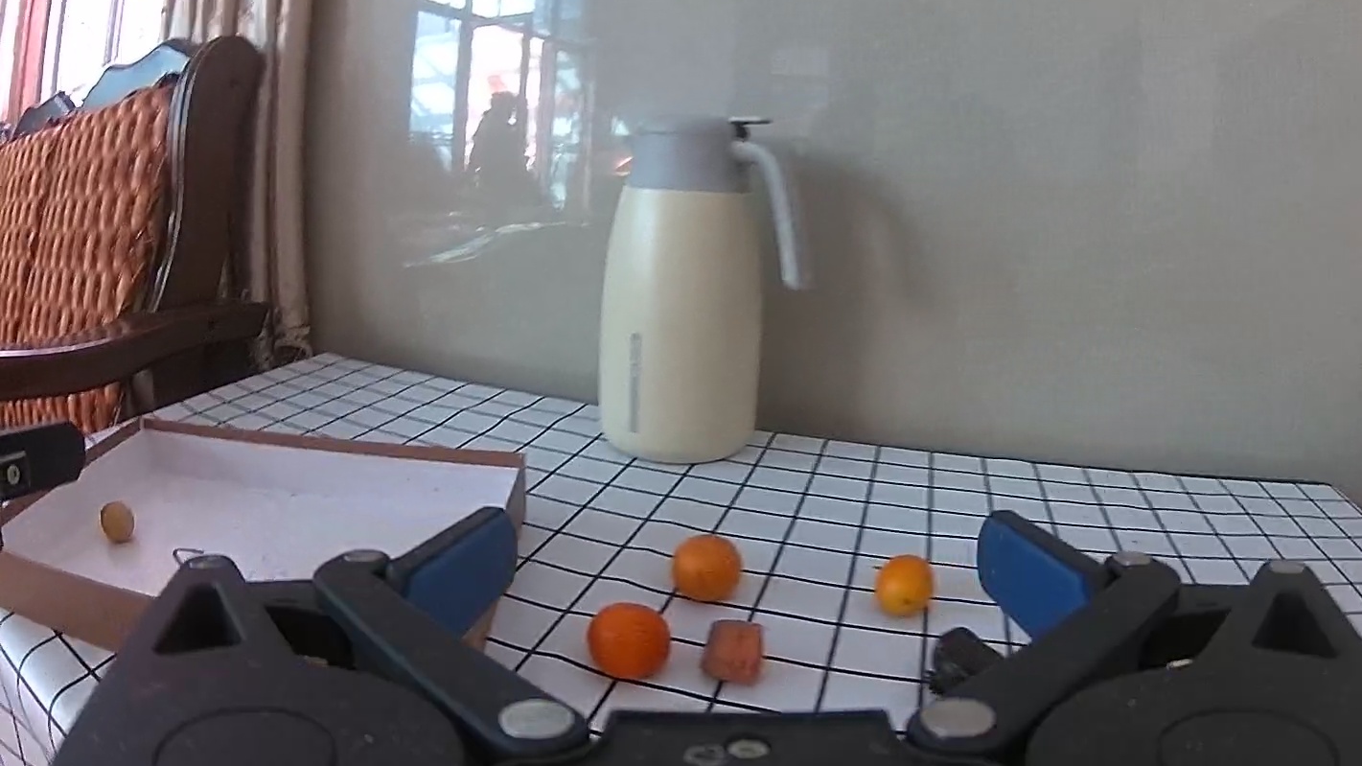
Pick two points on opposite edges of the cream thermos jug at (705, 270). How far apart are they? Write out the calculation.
True span ≈ 26.9 cm
Opposite edges: (691, 461), (717, 119)
Span in the image = sqrt((717 - 691)^2 + (461 - 119)^2) = 343 px
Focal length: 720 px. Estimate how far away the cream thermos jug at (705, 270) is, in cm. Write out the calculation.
Distance from the camera = focal length * true span / span in the image = 720 * 26.9 / 343 = 56.5 cm
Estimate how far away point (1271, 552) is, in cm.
42.8
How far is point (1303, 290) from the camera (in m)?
0.542
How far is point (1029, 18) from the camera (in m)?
0.562
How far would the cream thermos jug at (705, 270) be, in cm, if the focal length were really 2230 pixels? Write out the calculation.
Distance from the camera = focal length * true span / span in the image = 2230 * 26.9 / 343 = 174.9 cm
